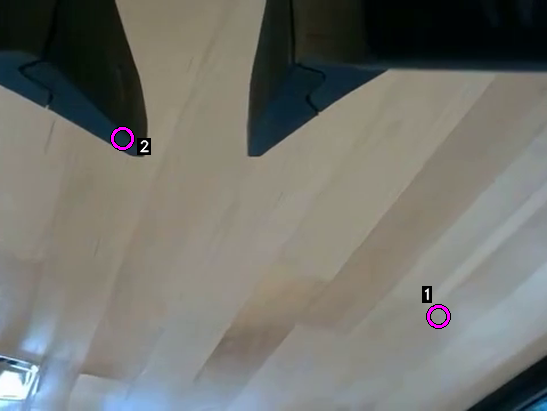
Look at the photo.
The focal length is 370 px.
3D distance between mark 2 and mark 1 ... 0.300 m
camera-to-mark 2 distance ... 0.088 m
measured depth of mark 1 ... 0.312 m
